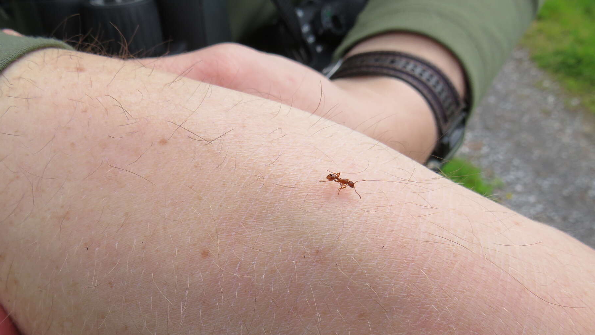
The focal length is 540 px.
sensor-to-wristwatch @ (426, 86) distance	10.0 in.
the surface at (143, 121) distance to camera	6.7 in.
the surface at (282, 295) distance from viewpoint	6.2 in.
estimated 3D distance, the surface at (282, 295) to the wristwatch @ (426, 86)	5.8 in.
distance camera to the surface at (488, 300)	6.1 in.
measured depth of the surface at (475, 320)	6.1 in.
the surface at (475, 320) to the surface at (488, 300) dist	0.3 in.
